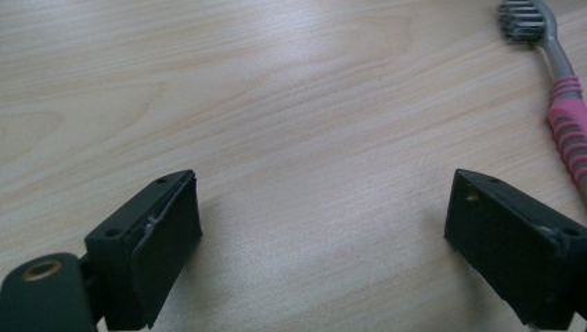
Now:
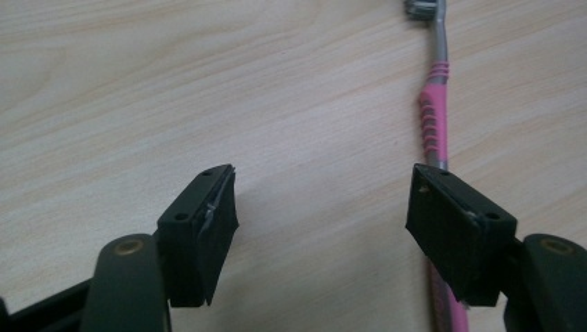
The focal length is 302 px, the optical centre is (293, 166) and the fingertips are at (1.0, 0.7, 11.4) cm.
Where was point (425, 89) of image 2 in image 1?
[556, 106]
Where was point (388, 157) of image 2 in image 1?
[524, 184]
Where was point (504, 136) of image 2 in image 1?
out of view
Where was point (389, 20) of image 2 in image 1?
[488, 45]
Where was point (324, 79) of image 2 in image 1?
[429, 103]
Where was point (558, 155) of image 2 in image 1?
out of view
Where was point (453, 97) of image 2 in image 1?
out of view
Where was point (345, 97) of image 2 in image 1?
[456, 120]
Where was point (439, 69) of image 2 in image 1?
[567, 84]
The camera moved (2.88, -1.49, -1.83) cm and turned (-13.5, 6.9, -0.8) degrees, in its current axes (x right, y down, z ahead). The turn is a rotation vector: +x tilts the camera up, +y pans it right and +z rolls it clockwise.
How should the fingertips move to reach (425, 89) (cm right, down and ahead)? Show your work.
Match in image 1: (556, 106)
Lens distortion: small
With the camera's turn undone = (556, 106) rotated by (13.5, -6.9, 0.8) degrees = (515, 40)
Shift in x = 515 − 425 = 90 px
Pixels from centre = 515 − 293 = 222 px
Depth = (focal length × move right − pixels from centre × move ahead) ÷ shift = (302 × 2.88 − 222 × (-1.83)) ÷ 90 = (869.76 − (-406.26)) ÷ 90 = 1276.02 ÷ 90 = 14.2 cm
Right of the camera = (x − centre x) × depth ÷ focal length = (425 − 293) × 14.2 ÷ 302 = 6.2 cm
Down from the camera = (y − centre y) × depth ÷ focal length = (89 − 166) × 14.2 ÷ 302 = -3.6 cm
From the fingertips = (right, down, depth) − fingertips = (6.2, -3.6, 14.2) − (1.0, 0.7, 11.4) = (5.2, -4.3, 2.8) cm
If I closed now, would that point be between the fingertips? no
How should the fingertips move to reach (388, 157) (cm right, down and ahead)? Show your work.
Match in image 1: (524, 184)
Lens distortion: small
With the camera's turn undone = (524, 184) rotated by (13.5, -6.9, 0.8) degrees = (473, 116)
Shift in x = 473 − 388 = 85 px
Pixels from centre = 473 − 293 = 180 px
Depth = (focal length × move right − pixels from centre × move ahead) ÷ shift = (302 × 2.88 − 180 × (-1.83)) ÷ 85 = (869.76 − (-329.4)) ÷ 85 = 1199.16 ÷ 85 = 14.1 cm
Right of the camera = (x − centre x) × depth ÷ focal length = (388 − 293) × 14.1 ÷ 302 = 4.4 cm
Down from the camera = (y − centre y) × depth ÷ focal length = (157 − 166) × 14.1 ÷ 302 = -0.4 cm
From the fingertips = (right, down, depth) − fingertips = (4.4, -0.4, 14.1) − (1.0, 0.7, 11.4) = (3.4, -1.1, 2.7) cm
If I closed now, would that point be between the fingertips? no
